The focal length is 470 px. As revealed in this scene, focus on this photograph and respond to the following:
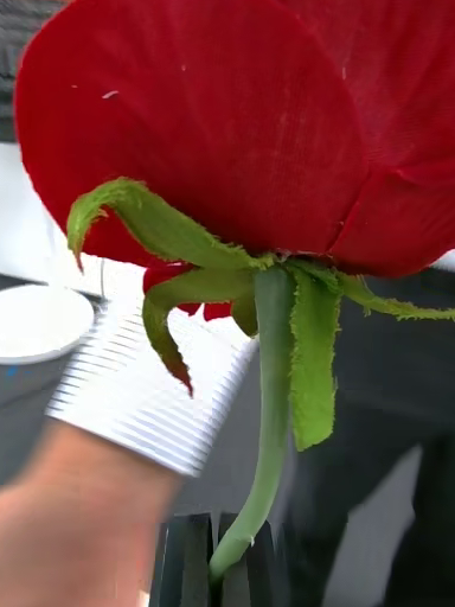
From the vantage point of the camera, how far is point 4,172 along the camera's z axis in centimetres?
196.0

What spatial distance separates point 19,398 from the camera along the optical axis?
1607 millimetres

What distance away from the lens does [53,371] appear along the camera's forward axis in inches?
68.61

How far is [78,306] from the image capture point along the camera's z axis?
203.0 centimetres

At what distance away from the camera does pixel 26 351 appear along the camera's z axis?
69.14 inches

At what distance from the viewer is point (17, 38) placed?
1383 millimetres

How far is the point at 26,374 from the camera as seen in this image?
5.627ft

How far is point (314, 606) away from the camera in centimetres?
110.7

